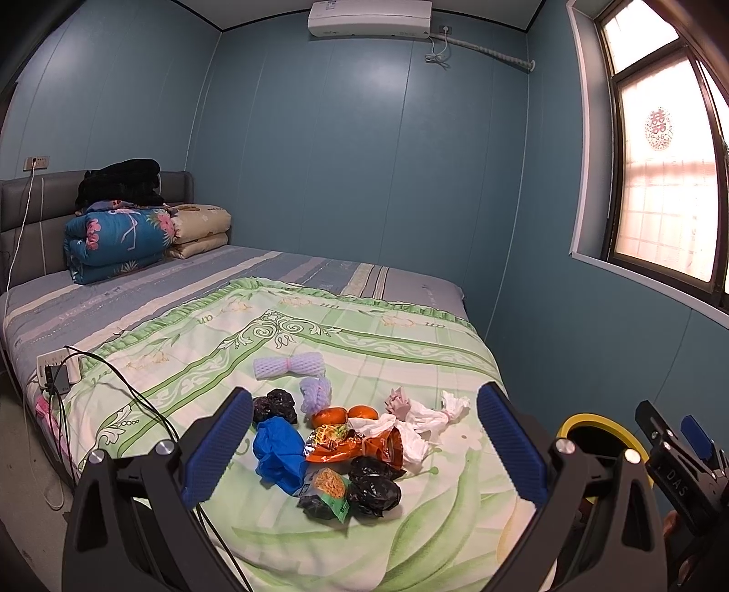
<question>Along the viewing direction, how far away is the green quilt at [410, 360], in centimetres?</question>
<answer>Roughly 66.9 cm.</answer>
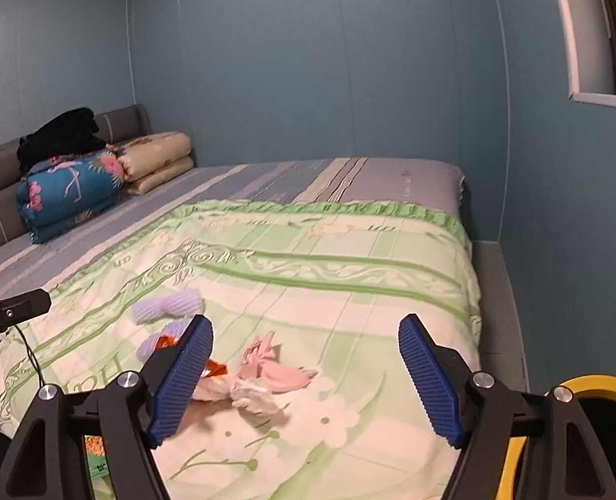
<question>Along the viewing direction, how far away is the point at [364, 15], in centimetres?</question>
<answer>Roughly 124.1 cm.</answer>
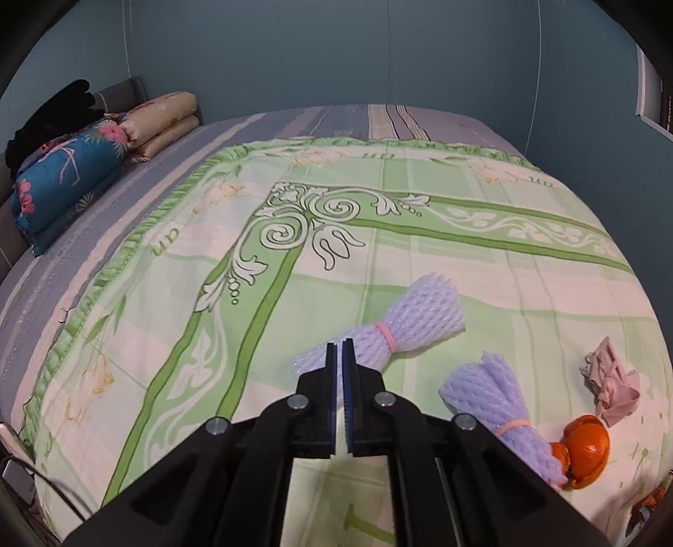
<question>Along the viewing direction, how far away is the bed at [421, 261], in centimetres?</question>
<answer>Roughly 27.1 cm.</answer>
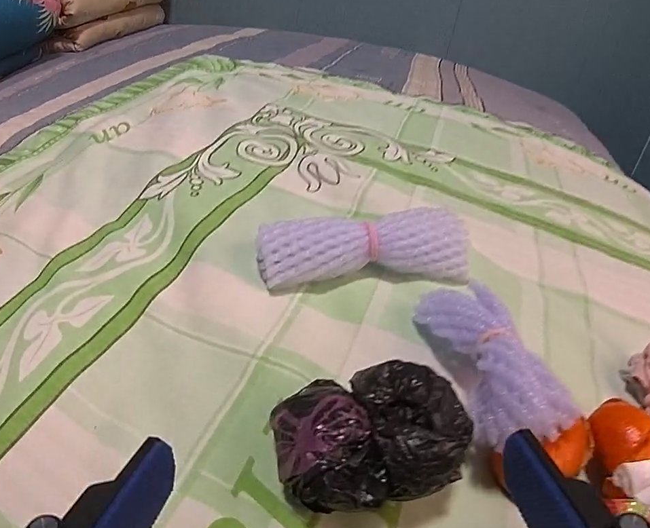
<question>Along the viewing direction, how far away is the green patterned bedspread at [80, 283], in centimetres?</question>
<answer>Roughly 24.8 cm.</answer>
